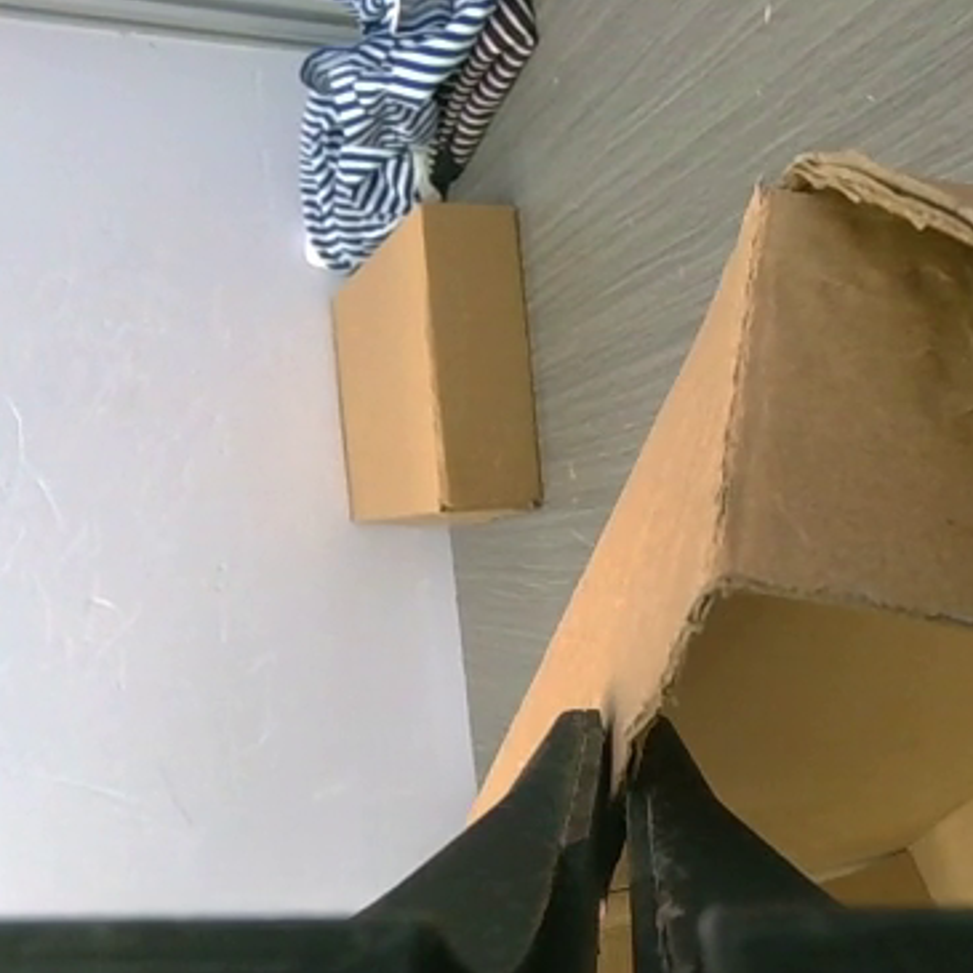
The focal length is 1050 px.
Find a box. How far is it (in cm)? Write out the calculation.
Position in the image: (433, 342)
Endpoints: (419, 207), (447, 517)
Apparent size = √((447 - 419)² + (517 - 207)²) = 311 px
True size ≈ 18.2 cm
Depth = focal length × true size / apparent size = 1050 × 18.2 / 311 = 61.4 cm
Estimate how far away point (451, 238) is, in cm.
61.9
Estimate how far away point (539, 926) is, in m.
0.075
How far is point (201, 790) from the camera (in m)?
0.811
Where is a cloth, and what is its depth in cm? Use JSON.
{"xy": [419, 3], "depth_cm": 59.5}
